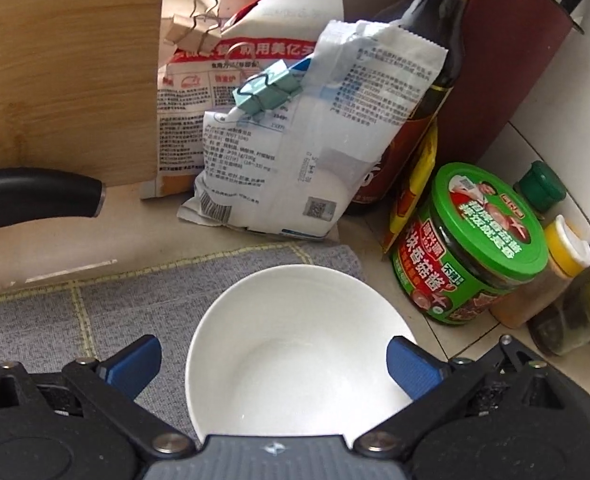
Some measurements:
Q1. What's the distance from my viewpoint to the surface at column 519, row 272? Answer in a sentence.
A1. The surface at column 519, row 272 appears at a camera distance of 18.6 cm.

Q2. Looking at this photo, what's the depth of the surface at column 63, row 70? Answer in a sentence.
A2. The surface at column 63, row 70 has a depth from the camera of 12.2 cm.

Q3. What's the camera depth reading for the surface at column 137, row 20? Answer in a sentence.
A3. In camera coordinates, the surface at column 137, row 20 has a depth of 12.8 cm.

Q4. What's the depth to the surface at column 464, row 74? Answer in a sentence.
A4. Seen from the camera, the surface at column 464, row 74 lies at a depth of 20.9 cm.

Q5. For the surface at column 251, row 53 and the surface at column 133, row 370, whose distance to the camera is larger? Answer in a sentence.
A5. Of the surface at column 251, row 53 and the surface at column 133, row 370, the camera is farther from the surface at column 251, row 53.

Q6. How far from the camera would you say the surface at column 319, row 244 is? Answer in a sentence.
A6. The surface at column 319, row 244 is at a depth of 24.2 cm.

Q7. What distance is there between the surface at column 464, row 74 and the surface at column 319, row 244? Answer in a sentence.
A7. The surface at column 464, row 74 and the surface at column 319, row 244 sit about 16.2 cm from each other.

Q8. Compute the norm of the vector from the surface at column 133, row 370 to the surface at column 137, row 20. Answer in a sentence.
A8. Between the surface at column 133, row 370 and the surface at column 137, row 20, the distance is 14.9 cm.

